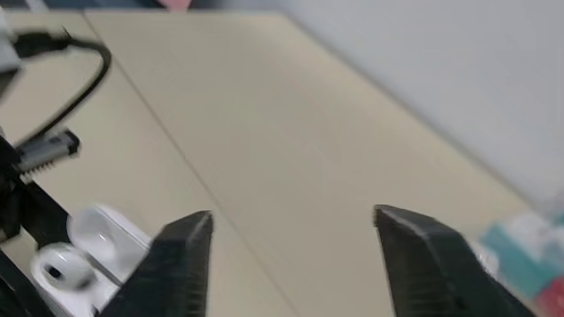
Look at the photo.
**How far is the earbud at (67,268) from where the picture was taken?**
Approx. 0.18 m

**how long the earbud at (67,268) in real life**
Approx. 0.02 m

